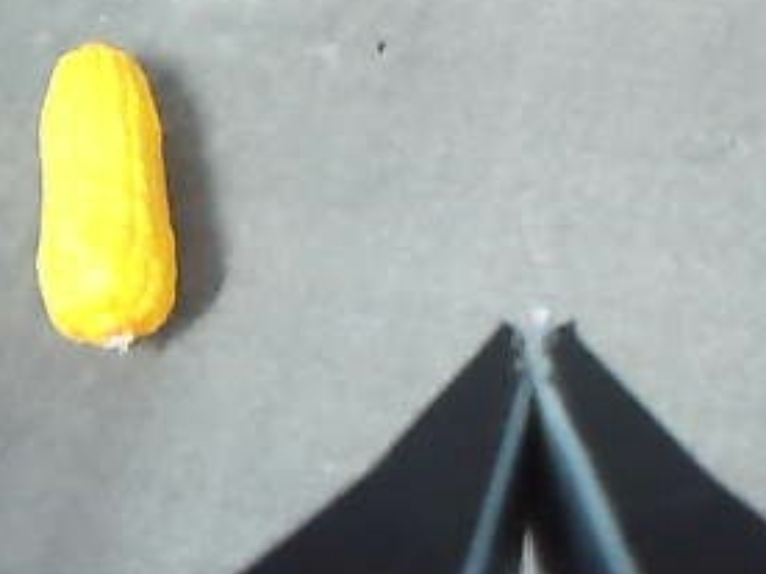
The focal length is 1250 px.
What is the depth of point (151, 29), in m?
0.54
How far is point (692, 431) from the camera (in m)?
0.41
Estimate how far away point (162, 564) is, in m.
0.41
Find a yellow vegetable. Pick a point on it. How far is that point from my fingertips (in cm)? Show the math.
Where the fingertips would meet: at (542, 350), depth ≈ 13.4 cm
Yellow vegetable: at (106, 259), depth ≈ 43.0 cm
Forward = object depth - fingertip depth = 43.0 - 13.4 = 29.6 cm
Right of the fingertips ≈ -14.9 cm
Down from the fingertips ≈ 2.6 cm
Straight-line distance = √(forward² + right² + down²) = √(29.6² + (-14.9)² + 2.6²) = 33.2 cm
